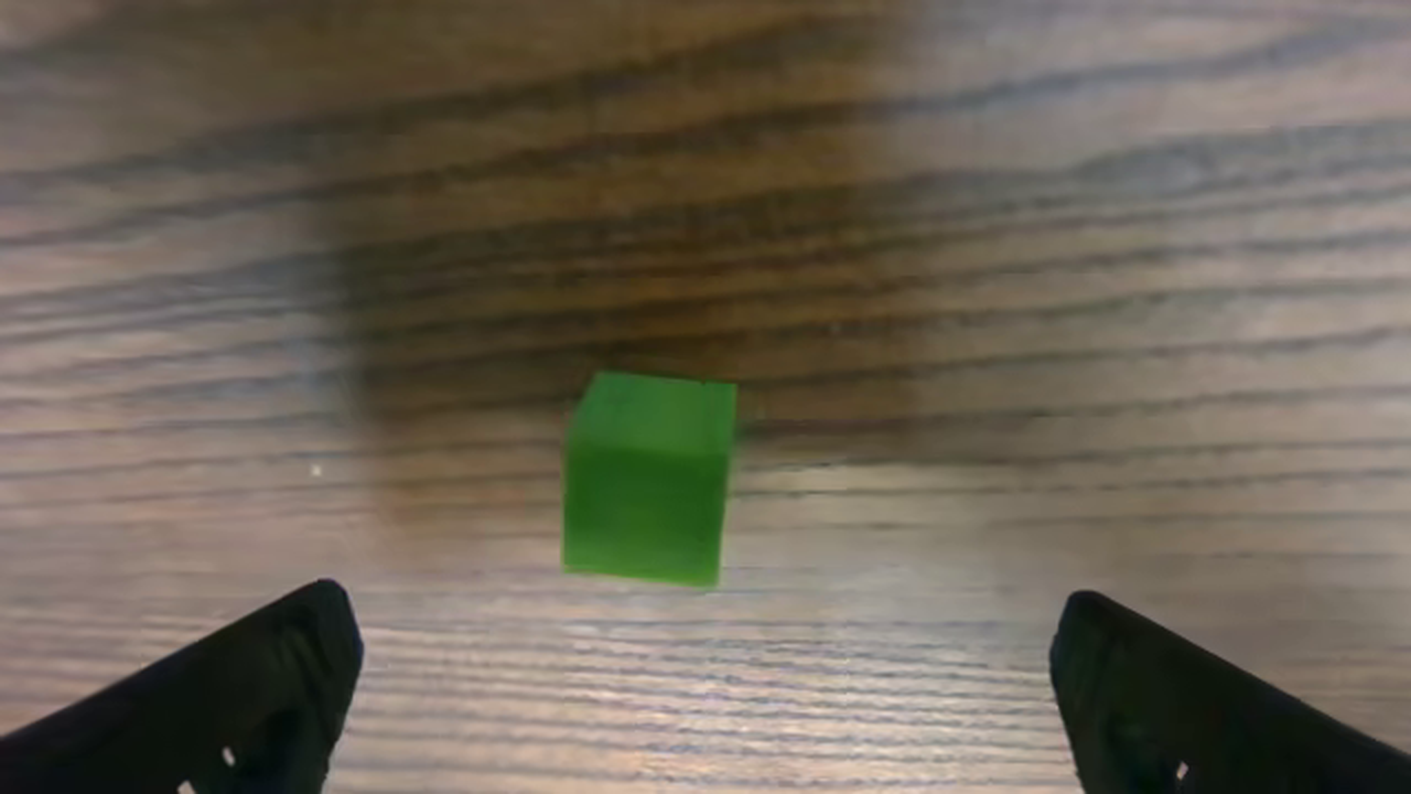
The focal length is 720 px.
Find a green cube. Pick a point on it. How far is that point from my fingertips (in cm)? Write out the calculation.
Where the fingertips would meet: pixel (704, 626), depth ~ 9.9 cm
Green cube: pixel (649, 477), depth ~ 11.0 cm
Ahead = object depth - fingertip depth = 11.0 - 9.9 = 1.1 cm
Right of the fingertips ~ -0.8 cm
Down from the fingertips ~ -1.9 cm
Total distance = sqrt(ahead**2 + right**2 + down**2) = sqrt(1.1**2 + (-0.8)**2 + (-1.9)**2) = 2.3 cm
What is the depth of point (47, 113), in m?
0.121
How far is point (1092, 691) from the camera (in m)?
0.088
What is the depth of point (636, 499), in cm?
11.2
